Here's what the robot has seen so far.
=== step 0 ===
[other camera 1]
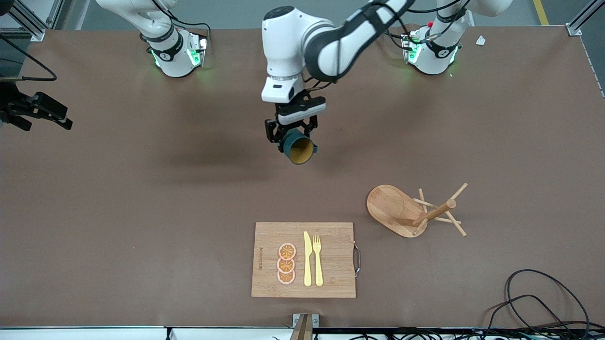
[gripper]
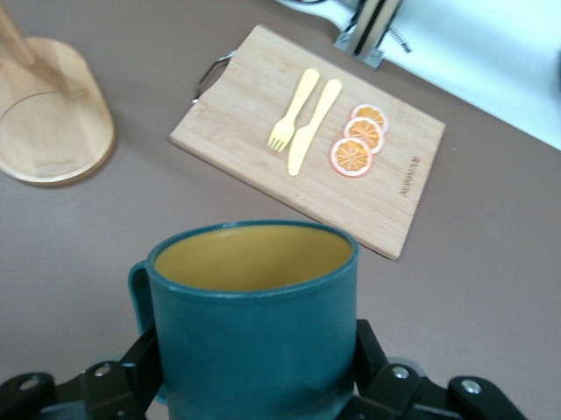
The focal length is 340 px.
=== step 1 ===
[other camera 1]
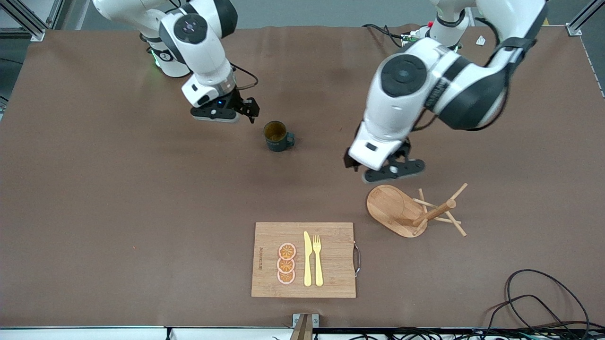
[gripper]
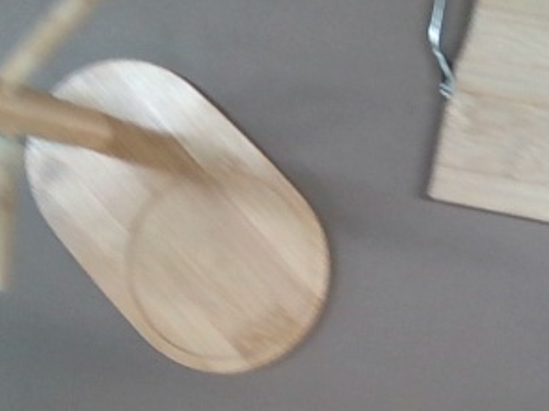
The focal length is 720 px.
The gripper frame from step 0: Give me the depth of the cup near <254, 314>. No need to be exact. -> The cup near <254, 314> appears at a camera distance of 0.10 m.
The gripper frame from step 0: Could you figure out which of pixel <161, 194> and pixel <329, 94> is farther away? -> Of pixel <161, 194> and pixel <329, 94>, the one farther from the camera is pixel <329, 94>.
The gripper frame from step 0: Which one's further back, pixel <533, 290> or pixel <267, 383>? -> Seen from the camera, of pixel <533, 290> and pixel <267, 383> the further one is pixel <533, 290>.
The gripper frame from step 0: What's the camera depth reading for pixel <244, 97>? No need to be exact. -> Seen from the camera, pixel <244, 97> lies at a depth of 0.47 m.
